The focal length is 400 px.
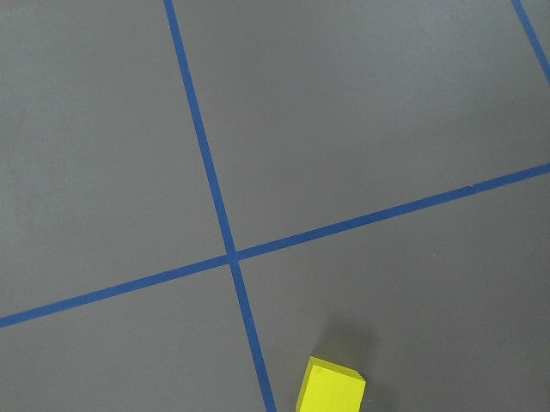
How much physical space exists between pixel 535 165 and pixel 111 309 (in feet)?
1.585

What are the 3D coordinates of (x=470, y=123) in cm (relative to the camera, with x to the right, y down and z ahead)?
(21.9, -9.5, 44.8)

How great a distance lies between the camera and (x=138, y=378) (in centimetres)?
40.4

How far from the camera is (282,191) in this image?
438 mm

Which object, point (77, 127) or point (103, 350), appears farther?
point (77, 127)

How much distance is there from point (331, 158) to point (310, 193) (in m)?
0.047

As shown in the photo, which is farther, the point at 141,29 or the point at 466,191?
the point at 141,29

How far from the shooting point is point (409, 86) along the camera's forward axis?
458mm

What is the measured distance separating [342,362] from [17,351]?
0.336 metres

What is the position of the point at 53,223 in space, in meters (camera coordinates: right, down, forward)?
(-0.243, 0.017, 0.437)

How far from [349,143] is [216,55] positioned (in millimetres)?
189

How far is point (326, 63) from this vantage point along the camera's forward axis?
465mm

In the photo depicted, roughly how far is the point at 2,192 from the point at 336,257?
37.8 centimetres

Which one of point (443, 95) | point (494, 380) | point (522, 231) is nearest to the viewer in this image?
point (494, 380)

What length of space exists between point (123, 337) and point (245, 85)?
0.307 m

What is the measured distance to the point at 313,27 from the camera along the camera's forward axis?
0.475 m

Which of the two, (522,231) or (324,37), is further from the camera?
(324,37)

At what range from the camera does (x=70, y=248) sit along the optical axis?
43.2cm

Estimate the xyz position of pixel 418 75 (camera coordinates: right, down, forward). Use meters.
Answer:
(0.165, -0.152, 0.460)

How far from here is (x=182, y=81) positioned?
465mm

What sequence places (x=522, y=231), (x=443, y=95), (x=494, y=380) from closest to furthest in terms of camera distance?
1. (x=494, y=380)
2. (x=522, y=231)
3. (x=443, y=95)

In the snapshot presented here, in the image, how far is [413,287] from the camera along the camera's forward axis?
1.362ft

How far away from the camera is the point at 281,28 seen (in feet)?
1.561
